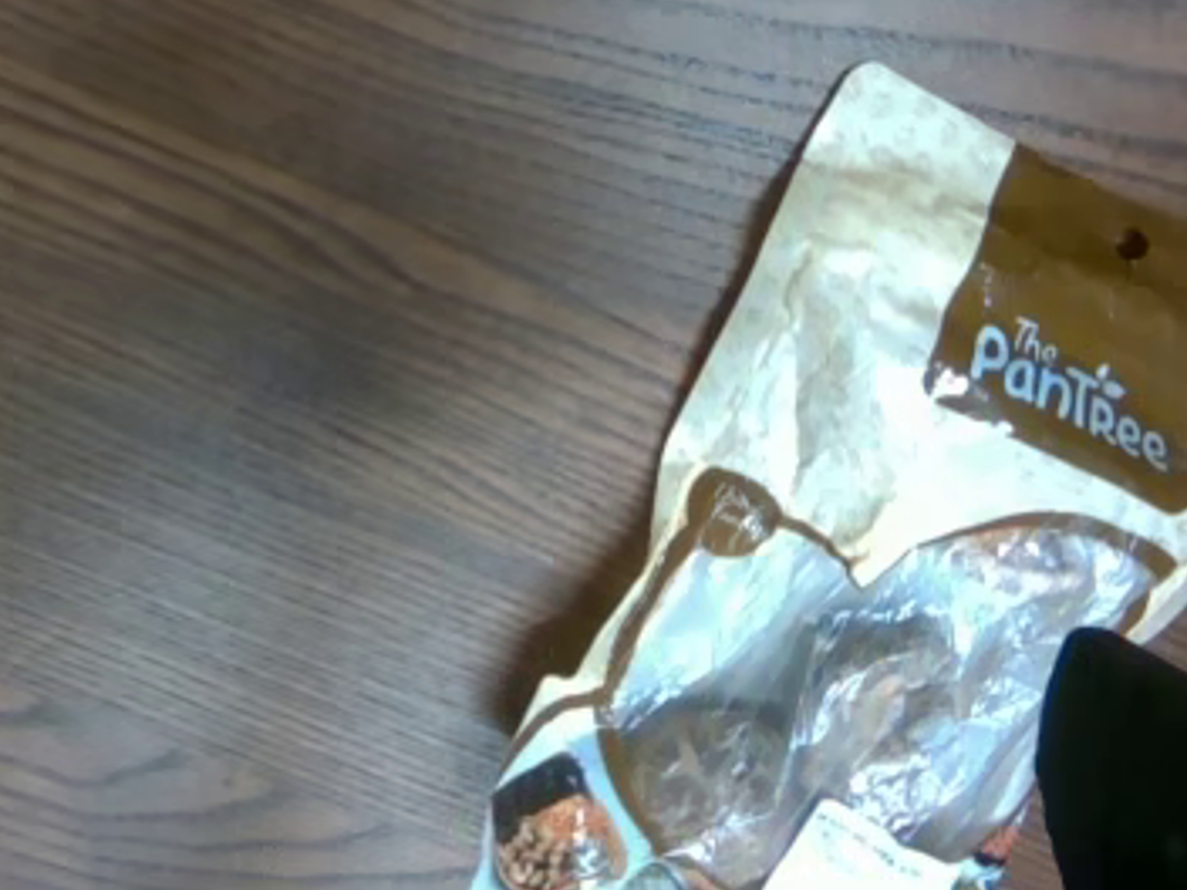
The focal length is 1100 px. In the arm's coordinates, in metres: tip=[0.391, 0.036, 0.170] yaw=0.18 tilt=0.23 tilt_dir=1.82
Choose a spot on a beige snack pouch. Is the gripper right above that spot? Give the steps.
Beige snack pouch: at (1033, 402)
Going straight down, the gripper lands at: (460, 283)
Offset right in the picture ≈ 0.128 m
Offset up in the picture ≈ -0.020 m
Picture right, in the arm's axes = (cos(yaw), sin(yaw)) = (cos(0.18), sin(0.18)) = (0.984, 0.179)
Picture up, in the arm's axes = (-sin(yaw), cos(yaw)) = (-0.179, 0.984)
Move = offset right * picture right + offset up * picture up = 0.128 * (0.984, 0.179) + (-0.020) * (-0.179, 0.984) = (0.130, 0.003) m
New position = tip + move = (0.391, 0.036) + (0.130, 0.003) = (0.521, 0.039) m
Distance to move = sqrt(0.130^2 + 0.003^2) = 0.130 m
Lined up (within 0.02 m)? 0.130 >= 0.02, so no
